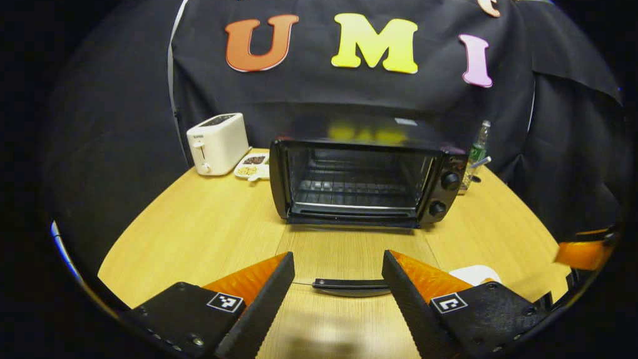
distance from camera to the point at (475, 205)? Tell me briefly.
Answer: 0.383 metres.
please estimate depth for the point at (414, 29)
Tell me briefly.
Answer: 0.509 metres or so.
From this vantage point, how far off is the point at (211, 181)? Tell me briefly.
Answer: Looks like 0.517 metres.
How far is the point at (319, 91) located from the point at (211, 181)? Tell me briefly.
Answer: I get 0.521 metres.
